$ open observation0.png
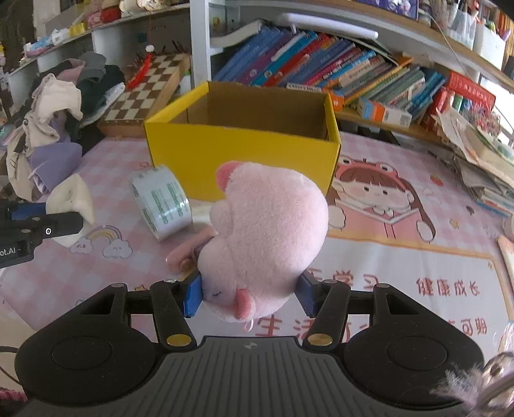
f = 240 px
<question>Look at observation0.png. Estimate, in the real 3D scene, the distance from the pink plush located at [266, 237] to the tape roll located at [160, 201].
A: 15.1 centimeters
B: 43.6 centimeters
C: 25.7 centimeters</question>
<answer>A</answer>
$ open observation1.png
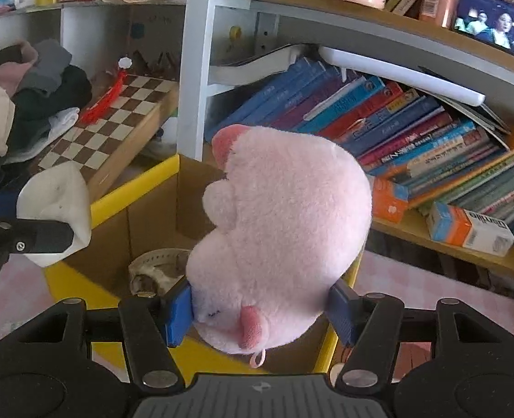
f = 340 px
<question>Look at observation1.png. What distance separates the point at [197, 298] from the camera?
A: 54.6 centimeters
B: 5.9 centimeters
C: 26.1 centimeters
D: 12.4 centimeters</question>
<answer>D</answer>
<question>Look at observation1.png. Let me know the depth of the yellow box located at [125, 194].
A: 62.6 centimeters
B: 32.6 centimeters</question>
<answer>B</answer>
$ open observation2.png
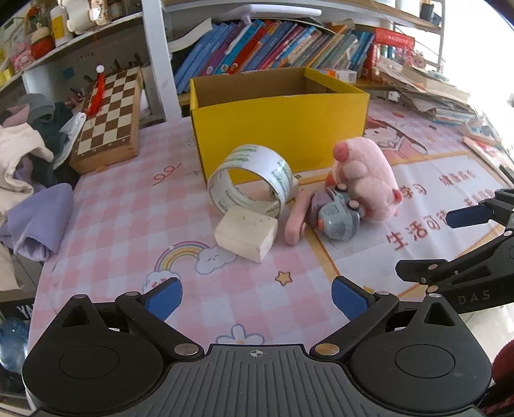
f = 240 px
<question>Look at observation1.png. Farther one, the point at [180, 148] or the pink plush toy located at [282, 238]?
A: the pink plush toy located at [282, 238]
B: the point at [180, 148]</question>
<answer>B</answer>
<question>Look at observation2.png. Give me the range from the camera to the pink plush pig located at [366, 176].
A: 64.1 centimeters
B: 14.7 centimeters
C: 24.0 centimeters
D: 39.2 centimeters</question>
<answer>C</answer>
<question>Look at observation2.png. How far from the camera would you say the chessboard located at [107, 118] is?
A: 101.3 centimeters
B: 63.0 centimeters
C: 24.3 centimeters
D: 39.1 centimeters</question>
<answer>D</answer>
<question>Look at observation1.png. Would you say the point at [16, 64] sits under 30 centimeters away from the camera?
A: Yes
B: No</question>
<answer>B</answer>
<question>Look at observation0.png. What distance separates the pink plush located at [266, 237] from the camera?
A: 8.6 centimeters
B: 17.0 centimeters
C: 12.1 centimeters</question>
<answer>C</answer>
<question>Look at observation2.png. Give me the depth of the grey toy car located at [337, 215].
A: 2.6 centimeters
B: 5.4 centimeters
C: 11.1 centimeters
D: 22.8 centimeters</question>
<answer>D</answer>
